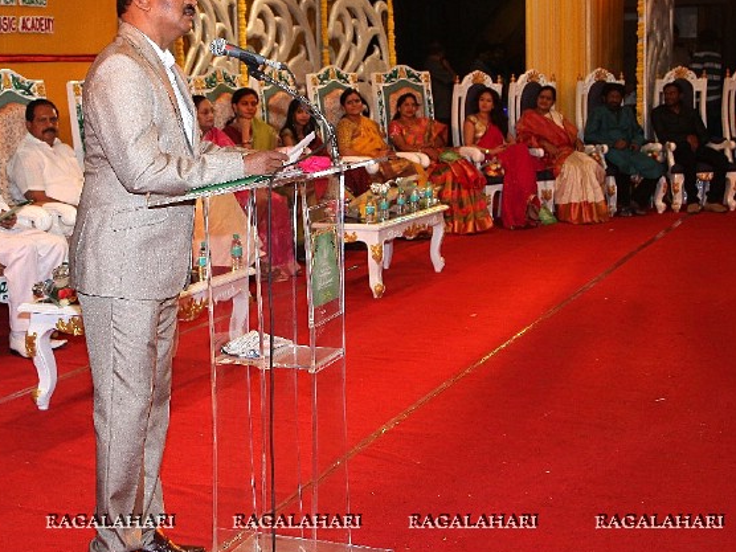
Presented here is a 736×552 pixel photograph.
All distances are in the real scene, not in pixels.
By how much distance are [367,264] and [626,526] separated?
368cm

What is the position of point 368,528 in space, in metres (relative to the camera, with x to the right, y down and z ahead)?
(0.00, 0.64, 3.02)

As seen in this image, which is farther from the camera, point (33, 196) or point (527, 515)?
point (33, 196)

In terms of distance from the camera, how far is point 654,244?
7.31m

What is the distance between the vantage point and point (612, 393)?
422 cm

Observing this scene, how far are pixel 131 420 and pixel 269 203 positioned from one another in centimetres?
56

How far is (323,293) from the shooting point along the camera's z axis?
8.50 ft

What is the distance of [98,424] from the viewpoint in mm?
2476

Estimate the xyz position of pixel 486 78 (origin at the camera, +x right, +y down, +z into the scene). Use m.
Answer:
(0.84, -1.41, 8.45)

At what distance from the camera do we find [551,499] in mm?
3222

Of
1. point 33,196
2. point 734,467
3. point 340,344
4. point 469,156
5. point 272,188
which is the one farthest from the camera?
point 469,156

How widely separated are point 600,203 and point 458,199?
1.12m

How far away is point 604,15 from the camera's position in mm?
9365

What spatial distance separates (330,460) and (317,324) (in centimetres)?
77

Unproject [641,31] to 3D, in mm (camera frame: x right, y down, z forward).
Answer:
(2031, -1825, 8855)

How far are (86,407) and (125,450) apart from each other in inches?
66.0

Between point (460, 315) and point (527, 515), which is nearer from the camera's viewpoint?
point (527, 515)

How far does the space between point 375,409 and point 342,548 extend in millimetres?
1219

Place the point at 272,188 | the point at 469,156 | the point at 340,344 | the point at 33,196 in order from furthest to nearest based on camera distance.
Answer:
the point at 469,156
the point at 33,196
the point at 340,344
the point at 272,188

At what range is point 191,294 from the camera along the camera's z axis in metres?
4.00

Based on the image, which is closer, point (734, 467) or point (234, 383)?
point (234, 383)

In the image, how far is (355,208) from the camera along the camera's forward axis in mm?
5915

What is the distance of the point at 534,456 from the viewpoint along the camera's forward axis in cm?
357
